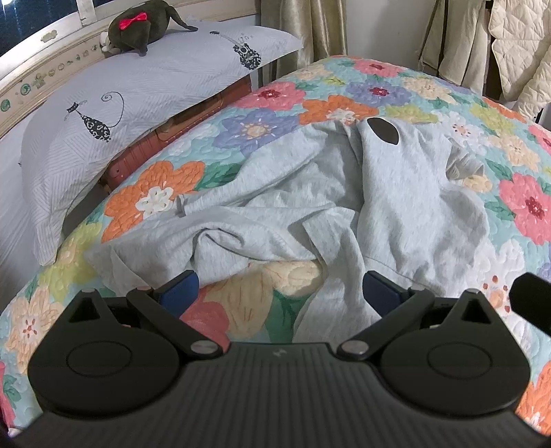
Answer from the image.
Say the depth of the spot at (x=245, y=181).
28.6 cm.
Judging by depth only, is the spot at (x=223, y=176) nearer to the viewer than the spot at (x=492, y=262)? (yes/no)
No.
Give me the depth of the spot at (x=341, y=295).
20.7 cm.
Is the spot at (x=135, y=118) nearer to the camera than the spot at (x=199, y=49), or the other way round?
The spot at (x=135, y=118).
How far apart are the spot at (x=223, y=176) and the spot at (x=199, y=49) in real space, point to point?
27.7 cm.
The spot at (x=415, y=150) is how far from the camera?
28.2 cm.
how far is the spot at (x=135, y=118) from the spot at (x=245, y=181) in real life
22.4 cm.
